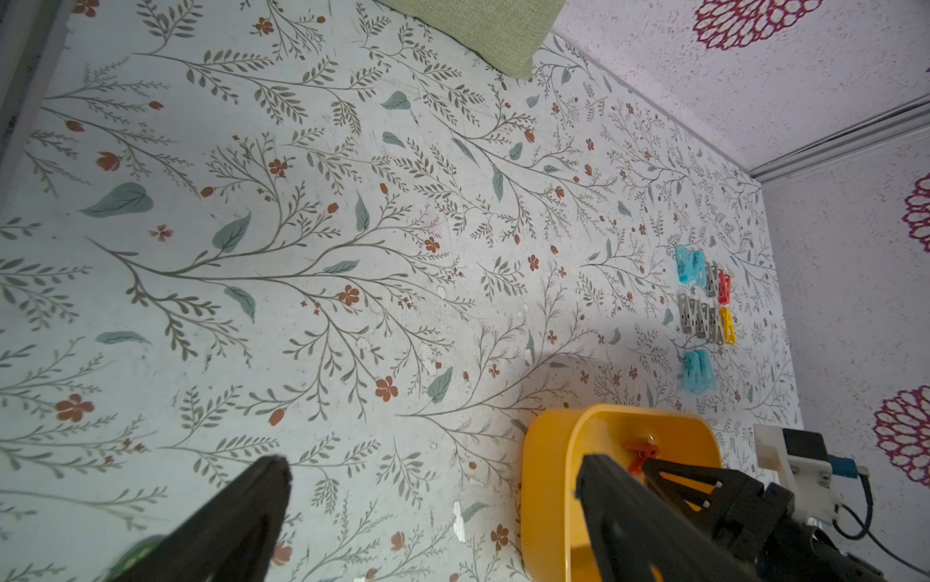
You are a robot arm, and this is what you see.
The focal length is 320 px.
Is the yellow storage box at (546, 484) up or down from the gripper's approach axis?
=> down
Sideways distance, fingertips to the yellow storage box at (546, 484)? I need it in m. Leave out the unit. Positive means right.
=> 0.088
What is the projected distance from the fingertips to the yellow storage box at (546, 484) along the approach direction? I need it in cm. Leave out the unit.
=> 11.3
